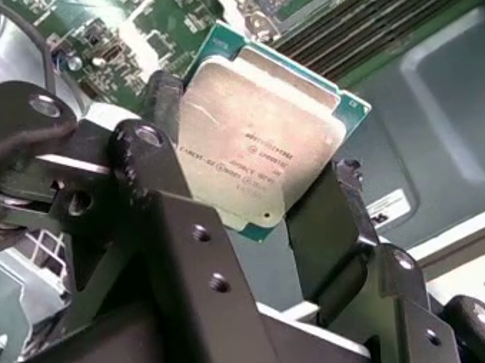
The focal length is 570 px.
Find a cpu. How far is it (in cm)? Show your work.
Position in the image: (255, 157)
Endpoints: (180, 97), (318, 176)
Apparent size = √((318 - 180)² + (176 - 97)²) = 159 px
Actual size ≈ 4.2 cm
Depth = focal length · actual size / apparent size = 570 · 4.2 / 159 = 15.1 cm
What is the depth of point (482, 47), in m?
0.289
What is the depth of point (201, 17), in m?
0.314
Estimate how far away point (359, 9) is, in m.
0.308
